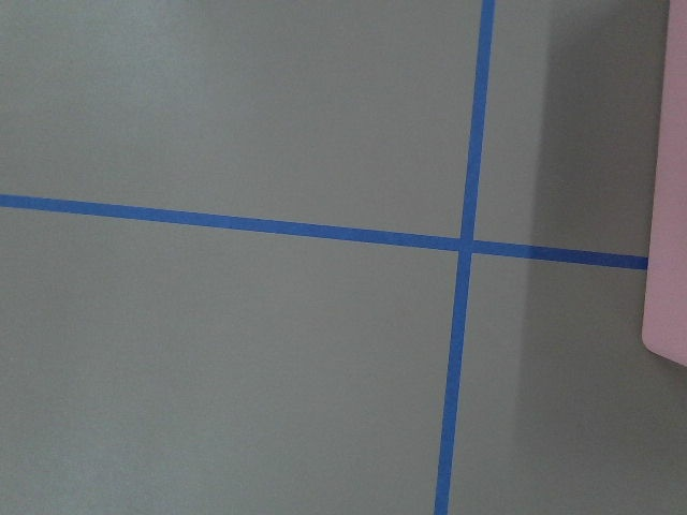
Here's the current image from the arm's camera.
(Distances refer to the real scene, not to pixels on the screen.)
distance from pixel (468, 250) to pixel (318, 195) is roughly 12.2 cm
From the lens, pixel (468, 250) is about 37.9 cm away.
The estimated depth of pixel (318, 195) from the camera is 38.7 cm.
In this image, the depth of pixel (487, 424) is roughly 37.3 cm.
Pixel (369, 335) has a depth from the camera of 38.1 cm.
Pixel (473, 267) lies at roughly 37.9 cm from the camera.
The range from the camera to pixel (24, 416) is 39.2 cm.
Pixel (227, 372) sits 38.5 cm from the camera.
